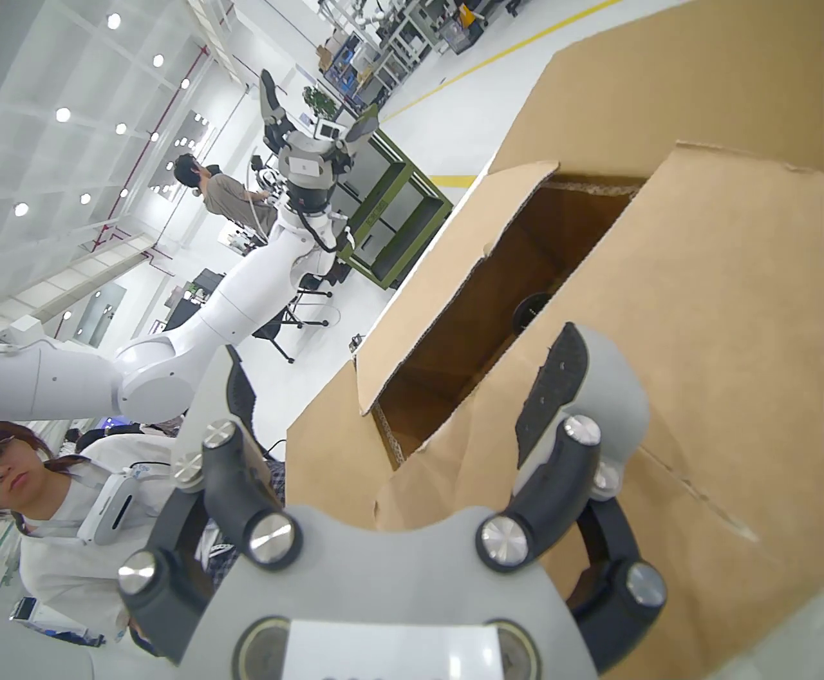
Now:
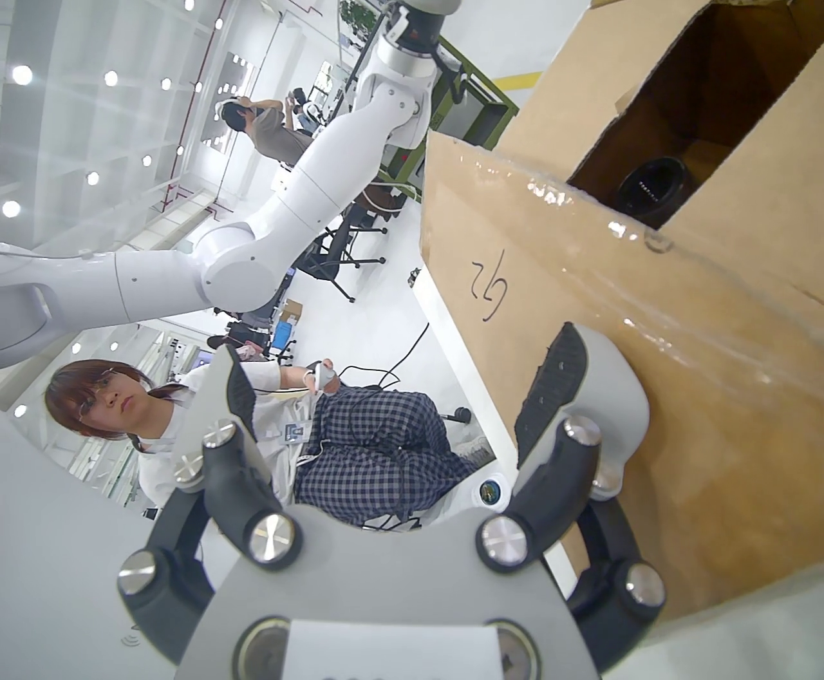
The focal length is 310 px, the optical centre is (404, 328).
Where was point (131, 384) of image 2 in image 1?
[28, 455]
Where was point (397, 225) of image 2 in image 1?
[342, 290]
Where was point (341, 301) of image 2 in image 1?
[280, 362]
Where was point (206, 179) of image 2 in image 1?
[147, 224]
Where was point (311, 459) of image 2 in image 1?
[225, 548]
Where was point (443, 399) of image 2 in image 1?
hidden
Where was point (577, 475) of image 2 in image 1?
on the gripper
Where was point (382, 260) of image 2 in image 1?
[325, 323]
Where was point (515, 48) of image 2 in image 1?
[456, 151]
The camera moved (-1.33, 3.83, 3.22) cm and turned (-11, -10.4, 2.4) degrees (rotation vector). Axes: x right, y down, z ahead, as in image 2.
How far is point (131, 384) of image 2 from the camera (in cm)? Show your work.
In image 1: (28, 455)
Lens distortion: too large to triangulate
Estimated depth ≈ 73.1 cm
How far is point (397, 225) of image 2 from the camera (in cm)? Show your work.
In image 1: (342, 290)
Lens distortion: small
Without the rotation = (342, 290) rotated by (11, 10.4, -2.4) degrees = (395, 230)
Parallax in y = 230 − 225 = 5 px, too small to triangulate
Estimated depth ≈ 263.3 cm
